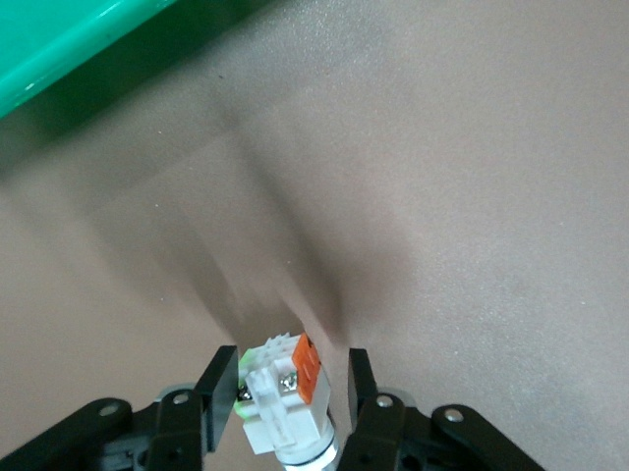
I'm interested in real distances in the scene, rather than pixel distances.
Operator: What is the distance between point (469,253) and point (494,381), measured point to point?
Robot: The distance is about 6.1 centimetres.
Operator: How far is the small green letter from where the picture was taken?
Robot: There isn't a small green letter in this view.
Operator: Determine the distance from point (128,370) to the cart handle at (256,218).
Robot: I can't tell, because I don't see any cart handle.
